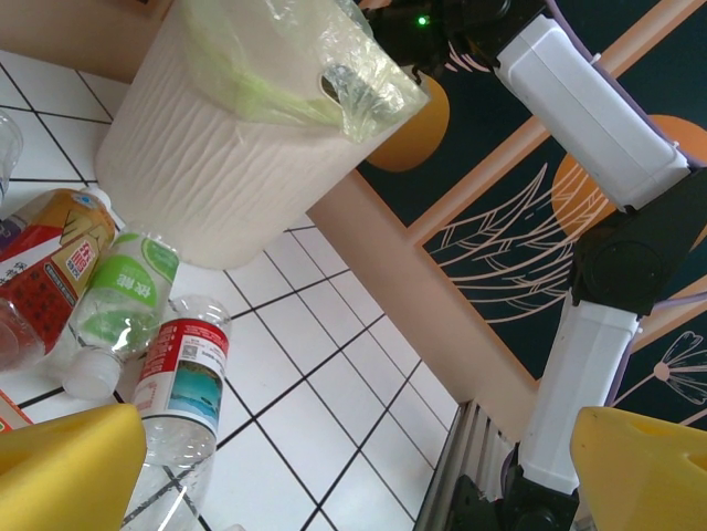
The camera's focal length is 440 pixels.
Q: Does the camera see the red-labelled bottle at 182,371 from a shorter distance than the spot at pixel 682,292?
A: yes
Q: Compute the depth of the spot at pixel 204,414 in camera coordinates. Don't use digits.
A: thirty centimetres
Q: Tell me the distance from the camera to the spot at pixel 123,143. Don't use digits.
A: forty-three centimetres
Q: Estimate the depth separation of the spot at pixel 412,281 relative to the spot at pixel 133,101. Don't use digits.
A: thirty-nine centimetres
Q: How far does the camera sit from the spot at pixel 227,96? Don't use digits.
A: thirty-six centimetres
